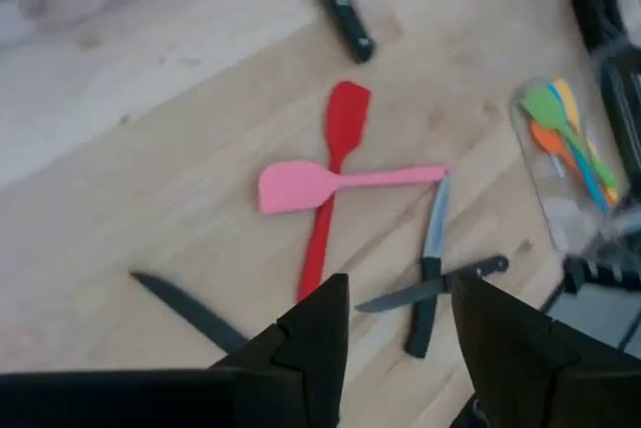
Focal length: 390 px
Question: Give the horizontal offset in the image from the fingertips to the red spoon at 349,99. I need it in inches. Use a full sentence.
Answer: The lateral offset of the red spoon at 349,99 from the gripper fingertips is 0.9 in left.

Question: Is the green utensil at 544,107 less than 7 in from where the fingers end? True or false?
Answer: false

Question: Along the gripper's pointing direction, how far is the fingertip plane from the red spoon at 349,99, in inches? Use a full sentence.
Answer: Looking down the gripper's axis, the fingertips are behind the red spoon at 349,99 by 10.3 in.

